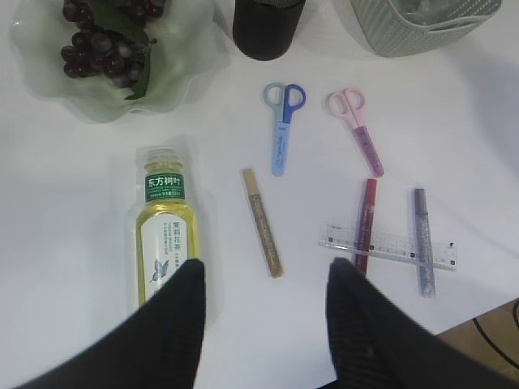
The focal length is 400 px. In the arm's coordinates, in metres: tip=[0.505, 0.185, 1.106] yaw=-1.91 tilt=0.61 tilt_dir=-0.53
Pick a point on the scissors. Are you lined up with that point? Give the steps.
Scissors: at (284, 111)
Spot straight below the gripper: (222, 277)
Error right in the picture: about 0.070 m
Error up in the picture: about 0.203 m
Picture right, in the arm's axes = (cos(yaw), sin(yaw)) = (cos(-1.91), sin(-1.91)) = (-0.333, -0.943)
Picture up, in the arm's axes = (-sin(yaw), cos(yaw)) = (0.943, -0.333)
Move = error right * picture right + error up * picture up = 0.070 * (-0.333, -0.943) + 0.203 * (0.943, -0.333) = (0.168, -0.134) m
Goal = tip + move = (0.505, 0.185) + (0.168, -0.134) = (0.673, 0.051) m
Distance to move = sqrt(0.168^2 + (-0.134)^2) = 0.215 m
Lined up (within 0.02 m)? 0.215 >= 0.02, so no
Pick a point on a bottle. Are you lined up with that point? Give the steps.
Bottle: at (166, 222)
Spot straight below the gripper: (222, 277)
Error right in the picture: about -0.059 m
Error up in the picture: about 0.053 m
Picture right, in the arm's axes = (cos(yaw), sin(yaw)) = (cos(-1.91), sin(-1.91)) = (-0.333, -0.943)
Picture up, in the arm's axes = (-sin(yaw), cos(yaw)) = (0.943, -0.333)
Move = error right * picture right + error up * picture up = -0.059 * (-0.333, -0.943) + 0.053 * (0.943, -0.333) = (0.070, 0.038) m
Goal = tip + move = (0.505, 0.185) + (0.070, 0.038) = (0.575, 0.223) m
Distance to move = sqrt(0.070^2 + 0.038^2) = 0.080 m
Lined up (within 0.02 m)? 0.080 >= 0.02, so no
